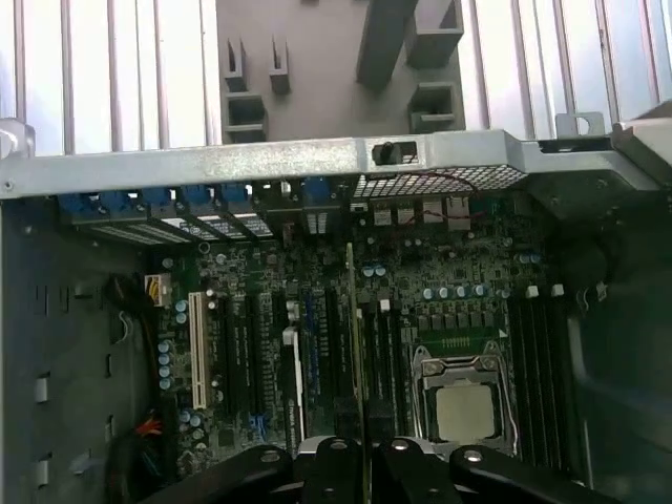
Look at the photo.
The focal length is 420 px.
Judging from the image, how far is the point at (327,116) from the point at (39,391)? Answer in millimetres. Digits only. 275
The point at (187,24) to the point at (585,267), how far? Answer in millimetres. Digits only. 383
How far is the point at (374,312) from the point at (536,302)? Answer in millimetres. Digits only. 129
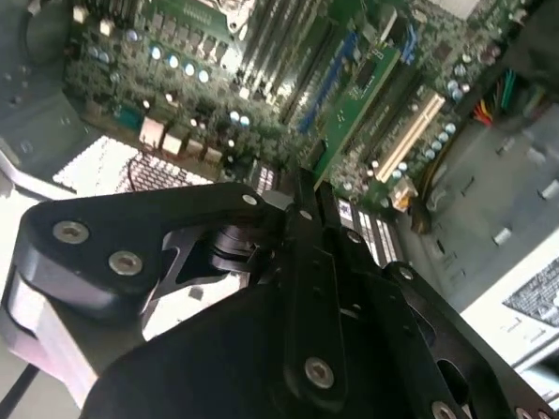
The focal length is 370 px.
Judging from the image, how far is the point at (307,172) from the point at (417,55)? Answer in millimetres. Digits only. 191
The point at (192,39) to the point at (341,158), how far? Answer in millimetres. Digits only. 161
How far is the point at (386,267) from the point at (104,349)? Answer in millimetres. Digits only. 89
